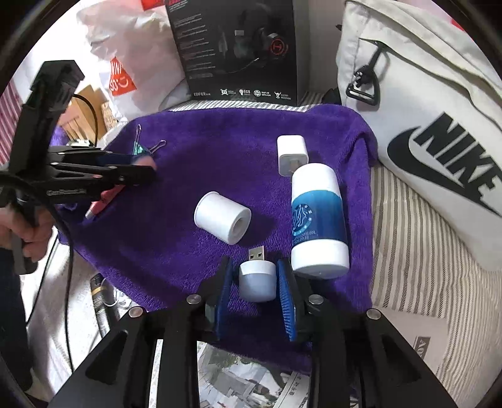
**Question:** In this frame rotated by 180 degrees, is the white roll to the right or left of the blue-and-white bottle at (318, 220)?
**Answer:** Right

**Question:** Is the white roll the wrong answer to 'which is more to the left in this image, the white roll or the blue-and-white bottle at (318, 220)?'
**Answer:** No

